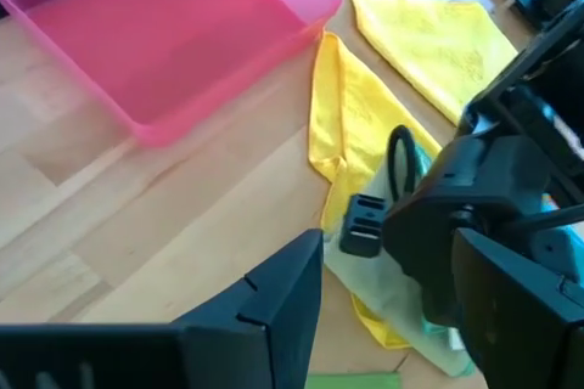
How long is a straight line from the fingertips to the green cloth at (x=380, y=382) (meters)? 0.313
